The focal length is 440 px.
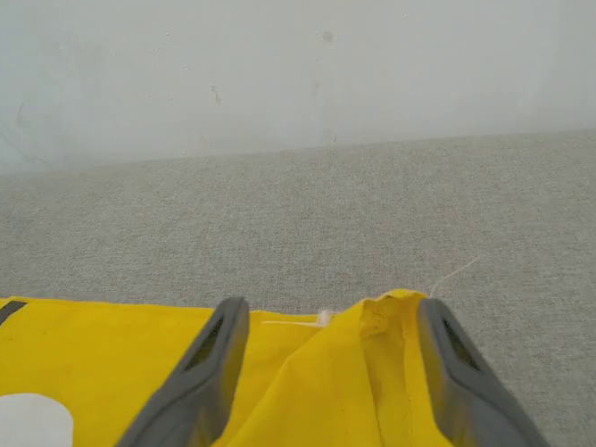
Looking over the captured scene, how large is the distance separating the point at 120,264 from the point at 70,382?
0.271 feet

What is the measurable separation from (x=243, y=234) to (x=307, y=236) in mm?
40

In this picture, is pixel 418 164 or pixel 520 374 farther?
pixel 418 164

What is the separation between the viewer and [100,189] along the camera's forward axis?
13.78 inches

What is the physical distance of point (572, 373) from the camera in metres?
0.167

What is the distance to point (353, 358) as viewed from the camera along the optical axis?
16.9 cm

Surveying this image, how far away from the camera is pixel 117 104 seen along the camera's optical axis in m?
0.516

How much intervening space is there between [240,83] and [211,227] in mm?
255

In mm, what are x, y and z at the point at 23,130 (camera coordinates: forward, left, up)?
(548, 323, 109)

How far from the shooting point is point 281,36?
0.451 metres

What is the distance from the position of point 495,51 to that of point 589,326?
350 mm

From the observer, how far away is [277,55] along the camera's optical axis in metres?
0.465

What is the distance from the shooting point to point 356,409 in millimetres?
161

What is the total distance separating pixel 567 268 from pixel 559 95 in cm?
34.1

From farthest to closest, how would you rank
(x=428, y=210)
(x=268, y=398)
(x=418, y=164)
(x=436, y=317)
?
(x=418, y=164), (x=428, y=210), (x=268, y=398), (x=436, y=317)

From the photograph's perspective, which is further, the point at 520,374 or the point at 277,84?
the point at 277,84

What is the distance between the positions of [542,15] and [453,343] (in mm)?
452

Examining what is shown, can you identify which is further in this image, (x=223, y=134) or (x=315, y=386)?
(x=223, y=134)

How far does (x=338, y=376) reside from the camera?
0.167 meters

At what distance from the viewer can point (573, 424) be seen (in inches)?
6.00

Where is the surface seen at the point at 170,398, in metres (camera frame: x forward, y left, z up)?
(0.076, 0.022, -0.030)

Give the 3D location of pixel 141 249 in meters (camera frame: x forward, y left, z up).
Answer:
(0.274, 0.094, -0.016)

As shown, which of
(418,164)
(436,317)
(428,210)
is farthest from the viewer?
(418,164)
